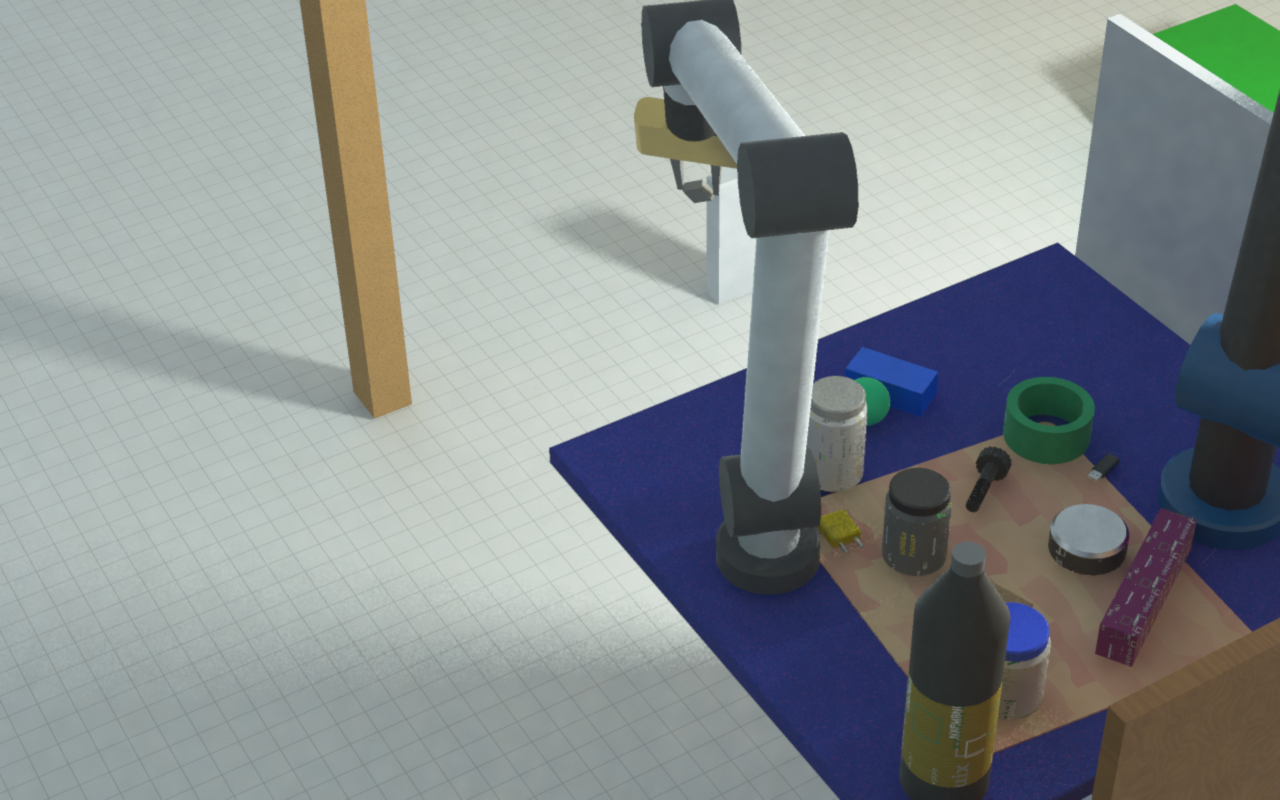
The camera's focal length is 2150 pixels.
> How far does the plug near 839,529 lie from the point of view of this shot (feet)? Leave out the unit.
7.8
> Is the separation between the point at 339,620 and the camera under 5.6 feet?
Nope
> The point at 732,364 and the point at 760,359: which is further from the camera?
point at 732,364
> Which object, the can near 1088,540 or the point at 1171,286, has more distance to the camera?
point at 1171,286
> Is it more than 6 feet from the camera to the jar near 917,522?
Yep
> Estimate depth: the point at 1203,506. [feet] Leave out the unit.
7.8
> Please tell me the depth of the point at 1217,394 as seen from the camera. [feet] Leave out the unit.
7.4
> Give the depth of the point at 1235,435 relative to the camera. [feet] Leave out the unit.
7.6
